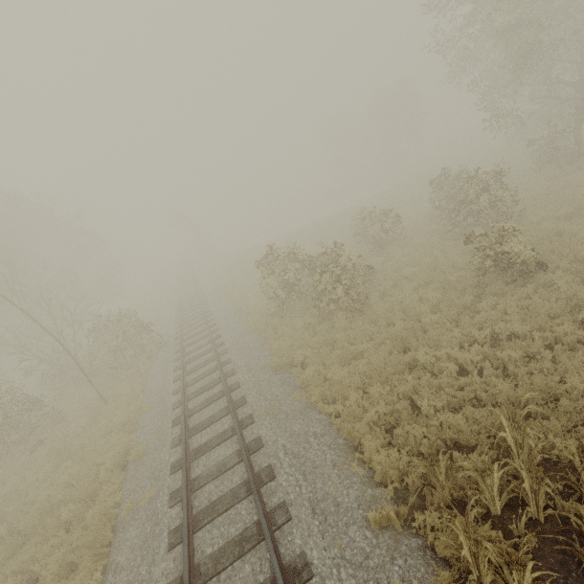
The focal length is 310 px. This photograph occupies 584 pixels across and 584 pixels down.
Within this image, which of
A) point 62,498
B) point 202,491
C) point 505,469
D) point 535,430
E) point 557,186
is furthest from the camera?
point 557,186

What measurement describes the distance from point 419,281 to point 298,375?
6379mm

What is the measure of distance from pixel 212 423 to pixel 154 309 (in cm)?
2202

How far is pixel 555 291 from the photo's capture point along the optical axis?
30.0ft

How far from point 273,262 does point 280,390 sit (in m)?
7.19

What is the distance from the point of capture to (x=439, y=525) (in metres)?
4.83

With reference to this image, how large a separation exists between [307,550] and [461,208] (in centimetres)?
1557

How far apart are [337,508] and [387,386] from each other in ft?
11.6

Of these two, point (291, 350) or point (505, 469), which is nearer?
point (505, 469)

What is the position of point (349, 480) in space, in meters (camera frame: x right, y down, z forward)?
(1.18, 3.80, 6.10)

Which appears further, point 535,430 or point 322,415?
point 322,415

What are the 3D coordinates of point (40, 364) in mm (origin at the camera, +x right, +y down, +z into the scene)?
(-13241, 3821, 16372)

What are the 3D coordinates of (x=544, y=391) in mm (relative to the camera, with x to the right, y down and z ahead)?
(5286, 2073, 6267)

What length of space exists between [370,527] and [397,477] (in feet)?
3.90

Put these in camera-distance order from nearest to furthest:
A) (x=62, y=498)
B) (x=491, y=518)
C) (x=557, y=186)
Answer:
(x=491, y=518) < (x=62, y=498) < (x=557, y=186)

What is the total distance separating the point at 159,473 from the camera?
8.38 m

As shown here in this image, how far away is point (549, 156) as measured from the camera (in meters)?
18.6

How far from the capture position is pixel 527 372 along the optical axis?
275 inches

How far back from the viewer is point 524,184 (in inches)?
731

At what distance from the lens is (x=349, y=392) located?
27.2ft

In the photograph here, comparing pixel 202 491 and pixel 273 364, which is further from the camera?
pixel 273 364

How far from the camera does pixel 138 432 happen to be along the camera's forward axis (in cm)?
1090
